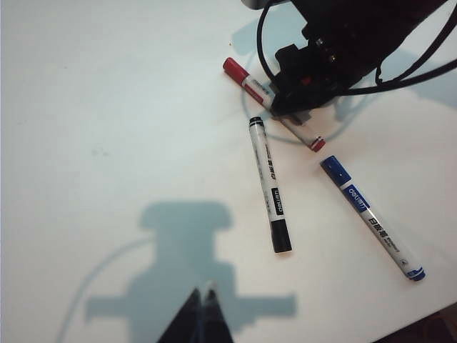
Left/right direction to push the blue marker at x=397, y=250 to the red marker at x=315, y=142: left.
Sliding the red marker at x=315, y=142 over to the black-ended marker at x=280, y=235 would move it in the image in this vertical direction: down.
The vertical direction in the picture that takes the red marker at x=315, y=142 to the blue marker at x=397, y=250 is down.
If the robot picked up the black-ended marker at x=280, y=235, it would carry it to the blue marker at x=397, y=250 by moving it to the right in the frame.
